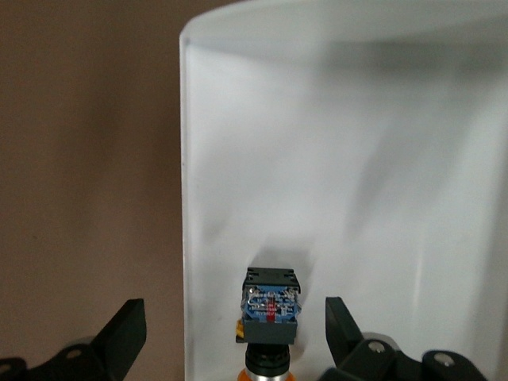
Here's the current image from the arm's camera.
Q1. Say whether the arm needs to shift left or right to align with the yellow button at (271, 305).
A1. right

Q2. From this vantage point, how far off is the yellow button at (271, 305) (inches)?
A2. 7

